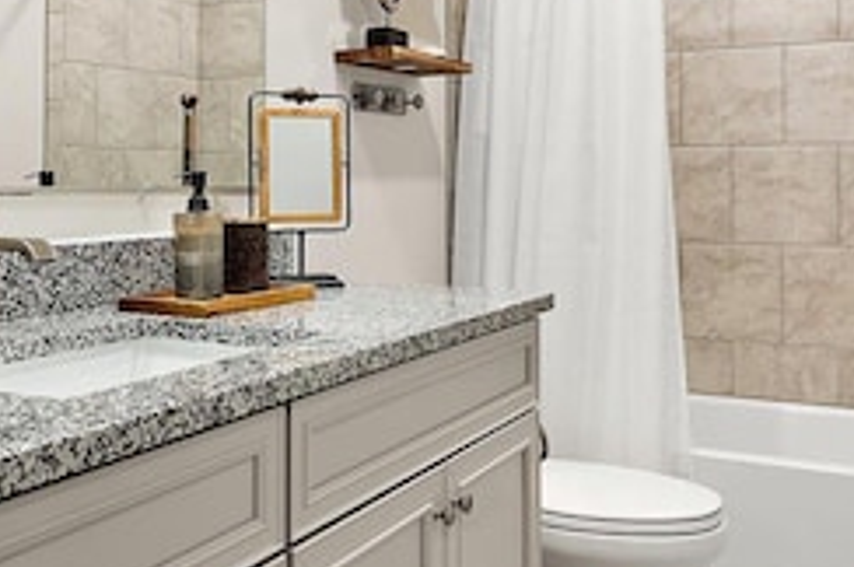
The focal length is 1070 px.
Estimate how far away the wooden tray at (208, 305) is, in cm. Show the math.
Opposite edges: (120, 310), (317, 295)
True span ≈ 31.2 cm
Apparent span = √((317 − 120)² + (310 − 295)²) = 198 px
Distance = focal length × true span ÷ apparent span = 1070 × 31.2 ÷ 198 = 168.6 cm
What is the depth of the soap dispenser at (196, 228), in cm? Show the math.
Opposite edges: (199, 171), (198, 300)
True span ≈ 21.1 cm
Apparent span = √((199 − 198)² + (300 − 171)²) = 129 px
Distance = focal length × true span ÷ apparent span = 1070 × 21.1 ÷ 129 = 175.0 cm
